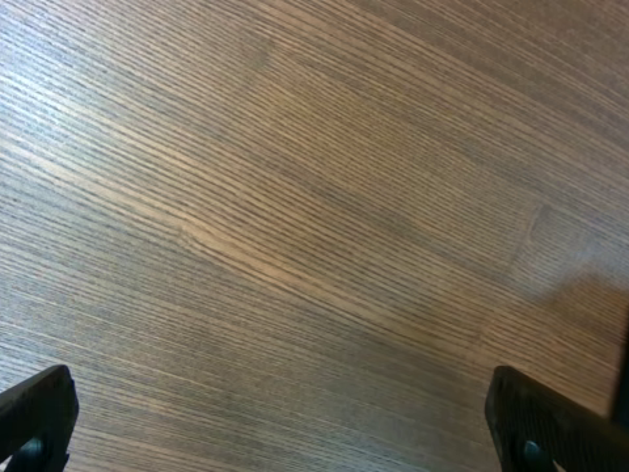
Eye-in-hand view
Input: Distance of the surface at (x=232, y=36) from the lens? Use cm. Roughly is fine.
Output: 19 cm.
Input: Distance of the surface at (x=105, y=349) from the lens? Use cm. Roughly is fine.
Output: 19 cm.
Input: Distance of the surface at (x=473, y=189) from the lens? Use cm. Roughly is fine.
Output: 23 cm.
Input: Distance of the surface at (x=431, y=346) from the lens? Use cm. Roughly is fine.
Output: 23 cm.
